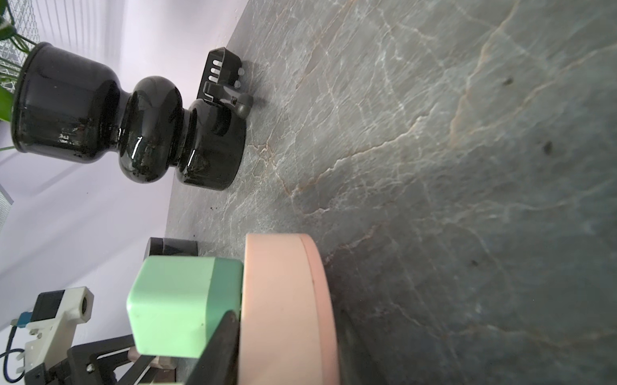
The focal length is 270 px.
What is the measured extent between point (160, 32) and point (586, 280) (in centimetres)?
56.2

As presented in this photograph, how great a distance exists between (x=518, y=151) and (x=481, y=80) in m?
0.027

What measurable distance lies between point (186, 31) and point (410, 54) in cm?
44.8

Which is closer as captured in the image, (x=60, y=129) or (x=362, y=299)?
(x=362, y=299)

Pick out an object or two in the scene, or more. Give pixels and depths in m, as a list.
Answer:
- round pink socket (282, 316): 0.080 m
- green plug (182, 303): 0.095 m

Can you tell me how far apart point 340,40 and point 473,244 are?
133 millimetres

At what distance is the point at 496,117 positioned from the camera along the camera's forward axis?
0.093 metres

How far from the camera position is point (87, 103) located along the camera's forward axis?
0.668ft

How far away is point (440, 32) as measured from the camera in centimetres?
11.4

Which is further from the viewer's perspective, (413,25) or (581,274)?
(413,25)

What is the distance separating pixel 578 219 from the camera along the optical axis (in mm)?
76

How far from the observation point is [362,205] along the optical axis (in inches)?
5.25

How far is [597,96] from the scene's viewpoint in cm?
7.5

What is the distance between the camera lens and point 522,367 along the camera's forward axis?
0.264 feet

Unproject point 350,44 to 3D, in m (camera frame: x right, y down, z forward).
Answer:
(0.024, -0.083, 0.160)

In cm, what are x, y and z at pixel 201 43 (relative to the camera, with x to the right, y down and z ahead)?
(-19.1, -24.9, 44.8)

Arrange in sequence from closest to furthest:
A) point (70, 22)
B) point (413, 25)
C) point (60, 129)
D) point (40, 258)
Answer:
point (413, 25), point (60, 129), point (70, 22), point (40, 258)

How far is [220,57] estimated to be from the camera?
0.360m
